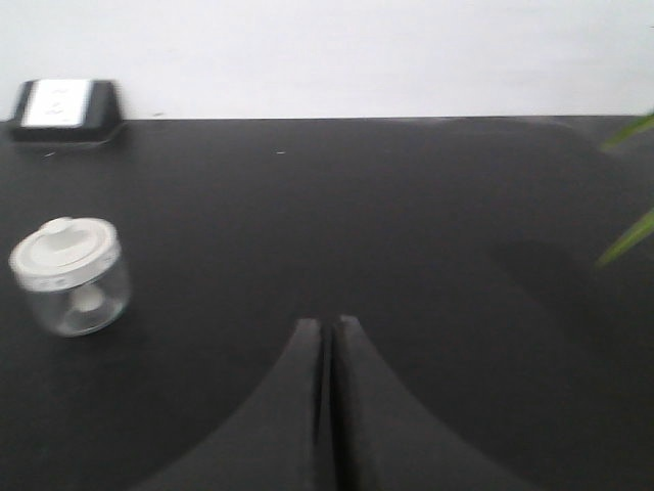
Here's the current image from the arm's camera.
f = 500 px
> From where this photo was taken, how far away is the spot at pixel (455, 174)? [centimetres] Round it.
70 cm
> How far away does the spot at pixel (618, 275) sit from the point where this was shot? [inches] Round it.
20 in
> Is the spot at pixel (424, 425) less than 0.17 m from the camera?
yep
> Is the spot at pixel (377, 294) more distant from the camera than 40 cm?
yep
